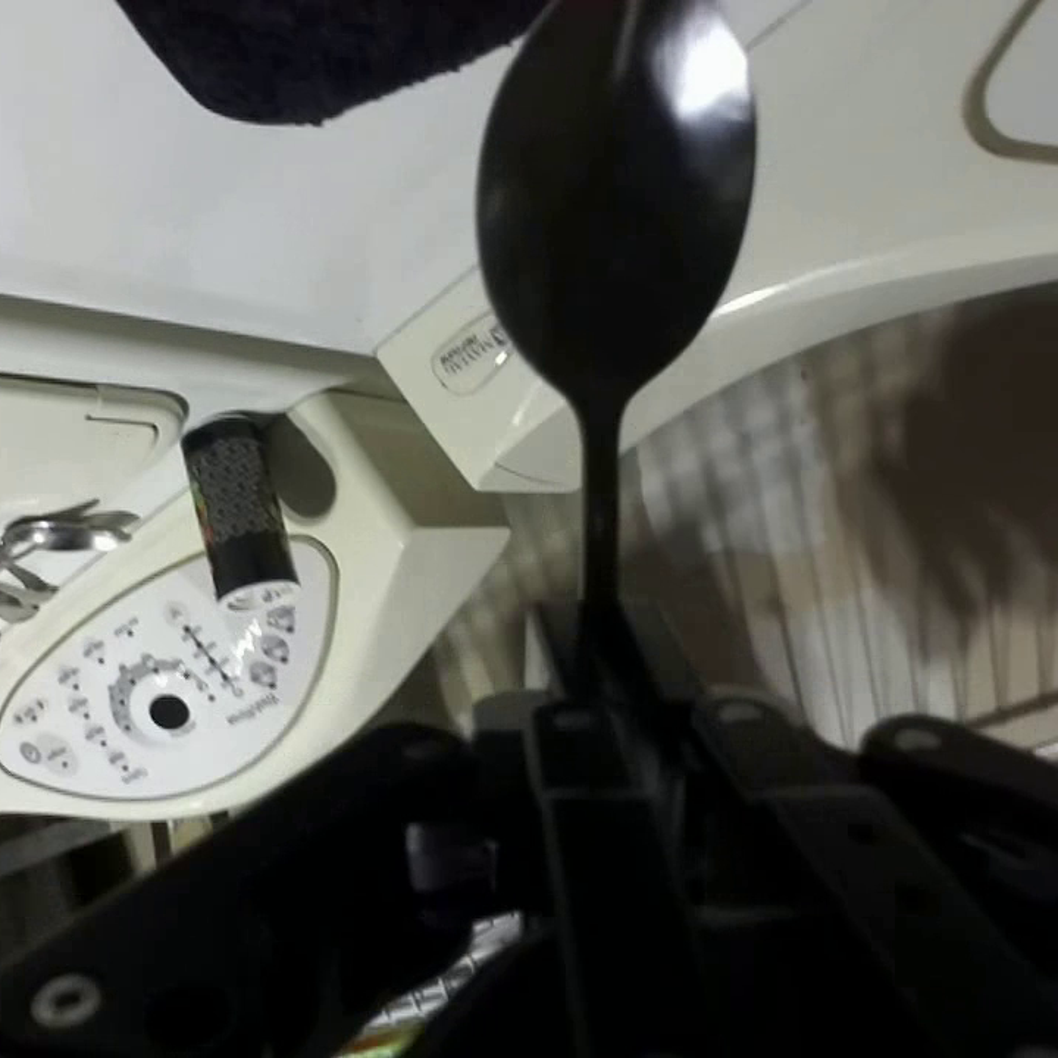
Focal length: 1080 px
How wide does the black can at (228, 457) measure? Answer in a sentence. Answer: For the black can at (228, 457), the width is 3.9 centimetres.
Which is closer: the black can at (228, 457), the spoon at (619, 122)? Answer in a sentence. Answer: Depth-wise, of the black can at (228, 457) and the spoon at (619, 122), the nearer is the spoon.
From the image, estimate how long the black can at (228, 457) really is. Answer in a sentence. Answer: In real life, the black can at (228, 457) is about 9.7 centimetres long.
